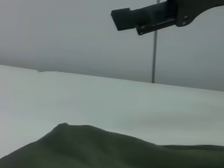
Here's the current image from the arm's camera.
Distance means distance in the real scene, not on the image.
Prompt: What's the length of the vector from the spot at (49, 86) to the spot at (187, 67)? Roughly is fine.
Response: 0.25 meters

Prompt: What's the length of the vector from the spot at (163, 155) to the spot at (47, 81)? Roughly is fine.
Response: 0.40 meters

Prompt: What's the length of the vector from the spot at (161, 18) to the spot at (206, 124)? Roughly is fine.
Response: 0.21 meters

